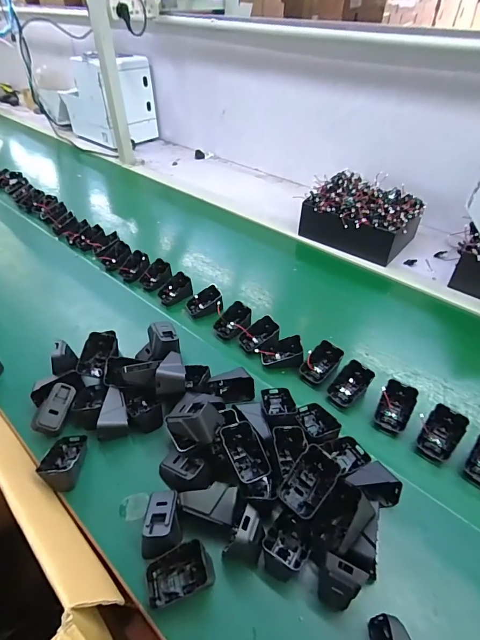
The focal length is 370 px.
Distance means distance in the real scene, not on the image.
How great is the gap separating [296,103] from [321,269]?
55.9cm

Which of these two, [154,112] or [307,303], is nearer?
[307,303]

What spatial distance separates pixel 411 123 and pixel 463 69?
0.498 ft

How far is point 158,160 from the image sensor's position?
4.323ft

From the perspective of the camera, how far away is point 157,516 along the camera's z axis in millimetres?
408

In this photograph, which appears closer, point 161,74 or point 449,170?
point 449,170

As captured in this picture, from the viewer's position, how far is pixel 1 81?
2085mm

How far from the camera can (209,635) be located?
0.36 meters

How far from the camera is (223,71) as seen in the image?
1191 millimetres

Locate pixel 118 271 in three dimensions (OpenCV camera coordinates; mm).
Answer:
(-264, -106, 800)

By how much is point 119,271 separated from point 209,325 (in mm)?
263

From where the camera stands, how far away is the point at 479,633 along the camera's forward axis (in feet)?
1.18

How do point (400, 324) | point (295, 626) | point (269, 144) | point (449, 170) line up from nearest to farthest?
point (295, 626)
point (400, 324)
point (449, 170)
point (269, 144)

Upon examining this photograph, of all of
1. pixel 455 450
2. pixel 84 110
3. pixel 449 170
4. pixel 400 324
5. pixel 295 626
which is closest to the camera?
pixel 295 626

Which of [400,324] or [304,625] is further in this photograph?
[400,324]

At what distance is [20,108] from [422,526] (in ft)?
7.57

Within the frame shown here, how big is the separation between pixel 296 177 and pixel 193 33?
54.9cm

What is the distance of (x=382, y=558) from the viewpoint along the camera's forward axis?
395 mm

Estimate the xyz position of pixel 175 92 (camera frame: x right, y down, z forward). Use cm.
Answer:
(-23.6, -83.1, 133.5)

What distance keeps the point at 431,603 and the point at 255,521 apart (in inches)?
7.88

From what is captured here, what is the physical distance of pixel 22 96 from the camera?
192.7 cm

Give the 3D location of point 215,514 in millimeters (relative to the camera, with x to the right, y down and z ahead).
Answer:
(-27, 214, 405)

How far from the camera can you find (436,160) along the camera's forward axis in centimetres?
97.7
